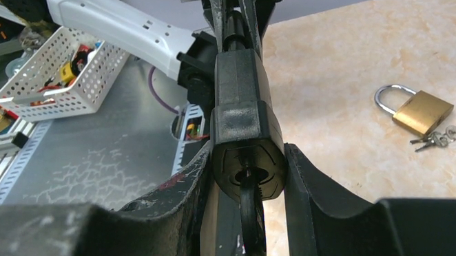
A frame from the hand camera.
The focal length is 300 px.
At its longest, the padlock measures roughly 105 mm.
